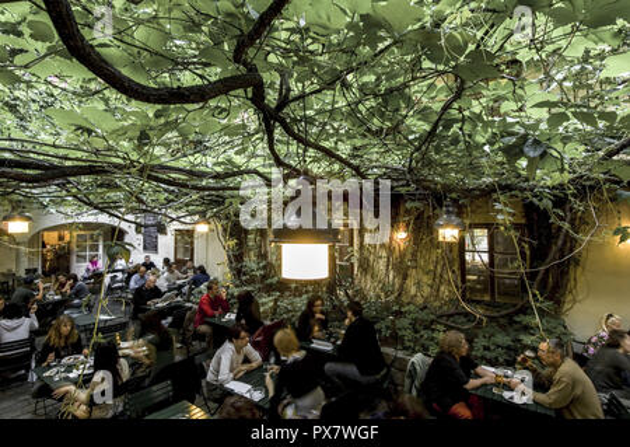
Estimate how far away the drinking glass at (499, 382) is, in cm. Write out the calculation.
Opposite edges: (500, 369), (498, 394)
Real size ≈ 29.0 cm
Apparent size = √((500 - 498)² + (394 - 369)²) = 25 px
Focal length ≈ 310 px
Depth = focal length × real size / apparent size = 310 × 29.0 / 25 = 359.6 cm
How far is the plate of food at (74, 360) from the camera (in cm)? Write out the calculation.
Opposite edges: (59, 362), (86, 358)
Real size ≈ 37.3 cm
Apparent size = √((86 - 59)² + (362 - 358)²) = 27 px
Depth = focal length × real size / apparent size = 310 × 37.3 / 27 = 428.3 cm
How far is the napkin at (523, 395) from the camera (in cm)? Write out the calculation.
Opposite edges: (512, 394), (533, 394)
Real size ≈ 22.4 cm
Apparent size = 533 - 512 = 21 px
Depth = focal length × real size / apparent size = 310 × 22.4 / 21 = 330.7 cm
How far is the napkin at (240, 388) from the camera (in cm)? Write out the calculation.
Opposite edges: (225, 384), (250, 392)
Real size ≈ 31.0 cm
Apparent size = √((250 - 225)² + (392 - 384)²) = 26 px
Depth = focal length × real size / apparent size = 310 × 31.0 / 26 = 369.6 cm
